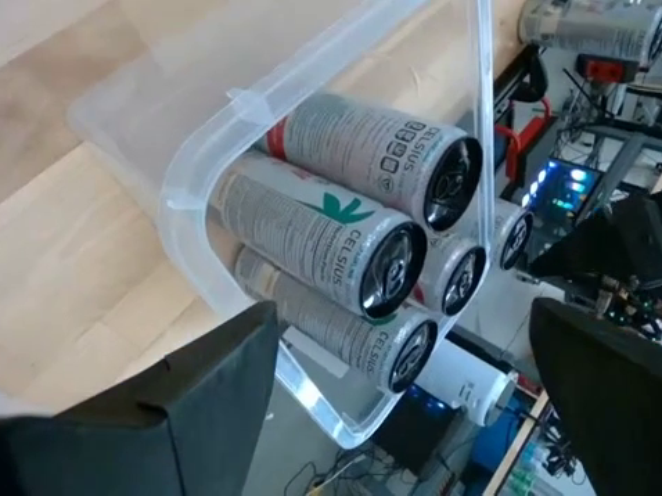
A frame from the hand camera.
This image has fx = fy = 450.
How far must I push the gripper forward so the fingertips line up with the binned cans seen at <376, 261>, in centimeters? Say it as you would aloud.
Eleven centimetres
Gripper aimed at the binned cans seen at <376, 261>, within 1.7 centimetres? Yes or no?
No
